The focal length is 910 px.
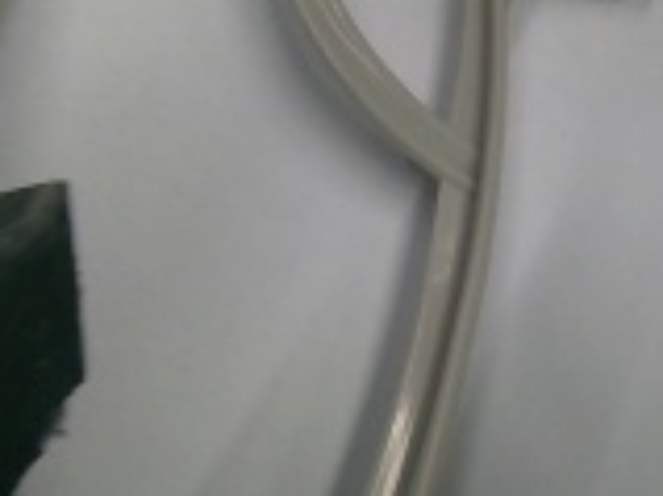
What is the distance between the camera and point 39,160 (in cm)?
15.6

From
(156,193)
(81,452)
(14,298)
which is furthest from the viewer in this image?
(156,193)

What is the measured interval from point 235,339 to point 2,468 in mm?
66

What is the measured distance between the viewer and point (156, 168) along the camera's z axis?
15.8 centimetres

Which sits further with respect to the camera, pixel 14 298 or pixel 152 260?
pixel 152 260

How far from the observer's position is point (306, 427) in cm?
13.9

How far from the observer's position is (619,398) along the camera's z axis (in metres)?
0.15

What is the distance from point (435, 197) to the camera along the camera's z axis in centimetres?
16.0

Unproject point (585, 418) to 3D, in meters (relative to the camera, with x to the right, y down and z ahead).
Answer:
(0.041, 0.027, 0.144)

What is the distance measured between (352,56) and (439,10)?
25 mm

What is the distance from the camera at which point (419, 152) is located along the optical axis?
0.16 m

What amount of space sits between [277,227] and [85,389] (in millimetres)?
40

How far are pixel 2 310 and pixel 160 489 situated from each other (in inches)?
2.41

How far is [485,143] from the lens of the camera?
0.536 feet

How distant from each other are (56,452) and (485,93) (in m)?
0.10

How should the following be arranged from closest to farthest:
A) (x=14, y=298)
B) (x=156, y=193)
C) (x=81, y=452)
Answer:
(x=14, y=298) < (x=81, y=452) < (x=156, y=193)

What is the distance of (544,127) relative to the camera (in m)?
0.17

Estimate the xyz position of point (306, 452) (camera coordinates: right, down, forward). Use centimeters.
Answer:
(-0.3, 3.0, 13.8)

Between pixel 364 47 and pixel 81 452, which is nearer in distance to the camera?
pixel 81 452

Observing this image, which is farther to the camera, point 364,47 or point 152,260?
point 364,47

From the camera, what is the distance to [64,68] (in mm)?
166

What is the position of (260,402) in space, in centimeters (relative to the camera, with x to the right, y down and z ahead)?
(-1.0, 2.3, 14.0)
